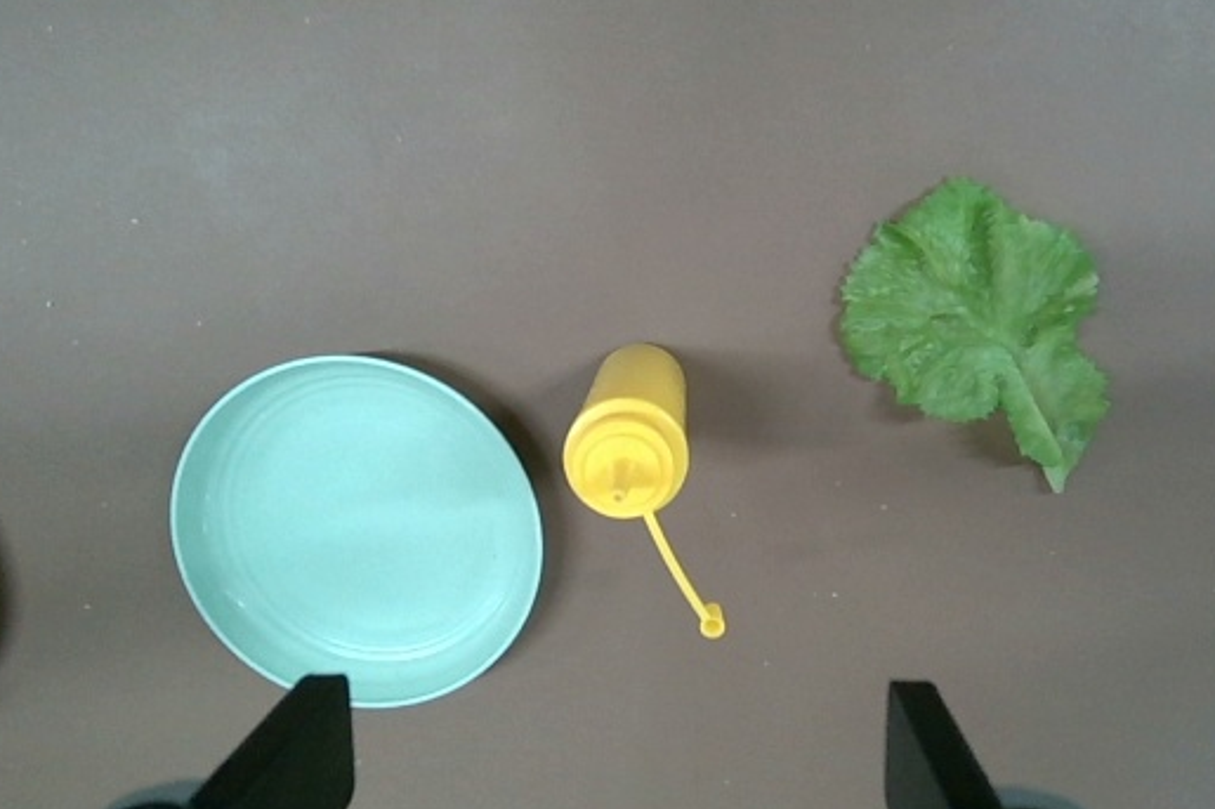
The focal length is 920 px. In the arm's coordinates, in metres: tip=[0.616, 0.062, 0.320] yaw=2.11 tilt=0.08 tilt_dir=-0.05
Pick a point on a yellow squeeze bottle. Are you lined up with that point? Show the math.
Yellow squeeze bottle: pixel (626, 437)
Where the gripper would land: (675, 439)
Gap right in the image ≈ -0.017 m
Gap up in the image ≈ 0.004 m
Image right, in the arm's axes = (cos(yaw), sin(yaw)) = (cos(2.11), sin(2.11)) = (-0.513, 0.858)
Image up, in the arm's axes = (-sin(yaw), cos(yaw)) = (-0.858, -0.513)
Move = gap right × image right + gap up × image up = -0.017 × (-0.513, 0.858) + 0.004 × (-0.858, -0.513) = (0.005, -0.017) m
Goal = tip + move = (0.616, 0.062) + (0.005, -0.017) = (0.621, 0.045) m
Distance to move = √(0.005² + (-0.017)²) = 0.018 m
Lined up (within 0.02 m)? 0.018 < 0.02, so yes
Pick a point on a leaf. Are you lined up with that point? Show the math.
Leaf: pixel (968, 296)
Where the gripper would land: (675, 439)
Gap right in the image ≈ 0.141 m
Gap up in the image ≈ 0.041 m
Image right, in the arm's axes = (cos(yaw), sin(yaw)) = (cos(2.11), sin(2.11)) = (-0.513, 0.858)
Image up, in the arm's axes = (-sin(yaw), cos(yaw)) = (-0.858, -0.513)
Move = gap right × image right + gap up × image up = 0.141 × (-0.513, 0.858) + 0.041 × (-0.858, -0.513) = (-0.108, 0.100) m
Goal = tip + move = (0.616, 0.062) + (-0.108, 0.100) = (0.508, 0.162) m
Distance to move = √((-0.108)² + 0.100²) = 0.147 m
Lined up (within 0.02 m)? 0.147 ≥ 0.02, so no
